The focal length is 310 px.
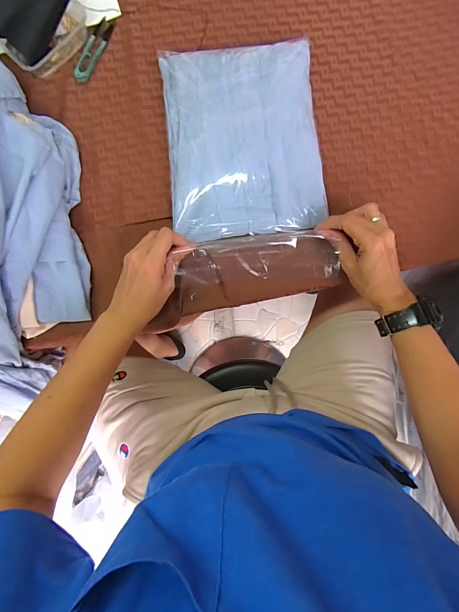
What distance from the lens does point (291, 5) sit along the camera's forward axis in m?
0.46

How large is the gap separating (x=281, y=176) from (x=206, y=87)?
157mm

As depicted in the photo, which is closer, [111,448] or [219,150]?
[219,150]

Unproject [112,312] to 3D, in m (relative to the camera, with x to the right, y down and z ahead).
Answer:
(-0.144, 0.008, 0.386)

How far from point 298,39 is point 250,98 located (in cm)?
13.1

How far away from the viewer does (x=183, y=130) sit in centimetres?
42.6

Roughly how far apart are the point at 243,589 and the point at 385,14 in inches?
27.68

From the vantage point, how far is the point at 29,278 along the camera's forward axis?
15.84 inches

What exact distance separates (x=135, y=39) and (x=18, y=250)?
1.171 feet

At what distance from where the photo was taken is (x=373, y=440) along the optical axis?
0.45 metres

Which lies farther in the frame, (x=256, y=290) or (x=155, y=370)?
(x=155, y=370)

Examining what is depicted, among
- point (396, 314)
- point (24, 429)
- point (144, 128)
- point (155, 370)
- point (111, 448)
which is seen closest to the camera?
point (24, 429)

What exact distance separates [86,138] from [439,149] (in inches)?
20.08

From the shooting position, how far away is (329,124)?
454 mm

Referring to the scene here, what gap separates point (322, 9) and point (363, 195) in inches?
11.34

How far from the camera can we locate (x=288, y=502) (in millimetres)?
254

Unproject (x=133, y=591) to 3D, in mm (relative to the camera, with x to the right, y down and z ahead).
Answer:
(-66, 195, 213)

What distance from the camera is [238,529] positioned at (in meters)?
0.23

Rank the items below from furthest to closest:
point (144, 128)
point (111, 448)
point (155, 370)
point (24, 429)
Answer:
point (155, 370), point (111, 448), point (144, 128), point (24, 429)

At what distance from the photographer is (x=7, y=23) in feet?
1.37

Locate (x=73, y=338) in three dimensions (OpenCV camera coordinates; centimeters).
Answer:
(-21.9, 4.6, 43.9)

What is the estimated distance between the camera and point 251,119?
414 mm

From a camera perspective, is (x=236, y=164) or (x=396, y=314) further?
(x=236, y=164)
